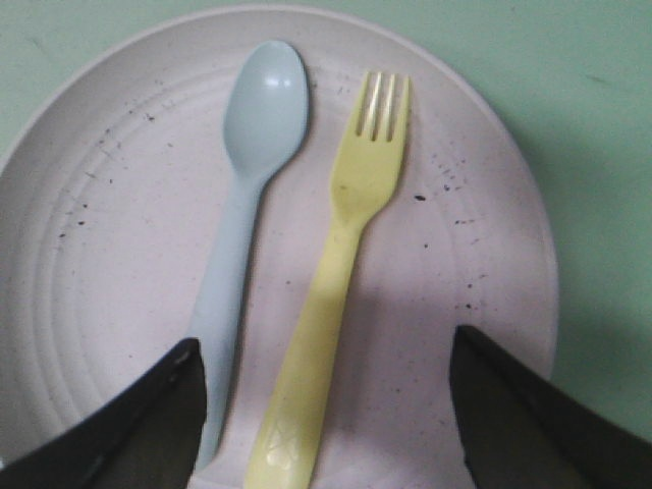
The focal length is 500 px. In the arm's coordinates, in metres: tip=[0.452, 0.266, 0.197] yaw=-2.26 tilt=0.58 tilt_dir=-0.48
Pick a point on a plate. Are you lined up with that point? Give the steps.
Plate: at (114, 180)
Where the gripper would land: (360, 359)
Gap right in the picture ~ -0.098 m
Gap up in the picture ~ 0.073 m
Picture right, in the arm's axes = (cos(yaw), sin(yaw)) = (cos(-2.26), sin(-2.26)) = (-0.636, -0.772)
Picture up, in the arm's axes = (-sin(yaw), cos(yaw)) = (0.772, -0.636)
Move = gap right * picture right + gap up * picture up = -0.098 * (-0.636, -0.772) + 0.073 * (0.772, -0.636) = (0.119, 0.029) m
Target = tip + move = (0.452, 0.266) + (0.119, 0.029) = (0.571, 0.295) m
Distance to move = sqrt(0.119**2 + 0.029**2) = 0.122 m
Lined up (within 0.02 m)? 0.122 >= 0.02, so no
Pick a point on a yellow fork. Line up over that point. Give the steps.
Yellow fork: at (370, 155)
Where the gripper would land: (360, 359)
Gap right in the picture ~ 0.007 m
Gap up in the picture ~ 0.075 m
Picture right, in the arm's axes = (cos(yaw), sin(yaw)) = (cos(-2.26), sin(-2.26)) = (-0.636, -0.772)
Picture up, in the arm's axes = (-sin(yaw), cos(yaw)) = (0.772, -0.636)
Move = gap right * picture right + gap up * picture up = 0.007 * (-0.636, -0.772) + 0.075 * (0.772, -0.636) = (0.053, -0.053) m
Target = tip + move = (0.452, 0.266) + (0.053, -0.053) = (0.505, 0.213) m
Distance to move = sqrt(0.053**2 + (-0.053)**2) = 0.075 m
Already lined up (within 0.02 m)? 0.075 >= 0.02, so no
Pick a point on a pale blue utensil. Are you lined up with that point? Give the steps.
Pale blue utensil: at (266, 119)
Where the gripper would land: (360, 359)
Gap right in the picture ~ -0.033 m
Gap up in the picture ~ 0.093 m
Picture right, in the arm's axes = (cos(yaw), sin(yaw)) = (cos(-2.26), sin(-2.26)) = (-0.636, -0.772)
Picture up, in the arm's axes = (-sin(yaw), cos(yaw)) = (0.772, -0.636)
Move = gap right * picture right + gap up * picture up = -0.033 * (-0.636, -0.772) + 0.093 * (0.772, -0.636) = (0.093, -0.034) m
Target = tip + move = (0.452, 0.266) + (0.093, -0.034) = (0.545, 0.232) m
Distance to move = sqrt(0.093**2 + (-0.034)**2) = 0.099 m
Lined up (within 0.02 m)? 0.099 >= 0.02, so no
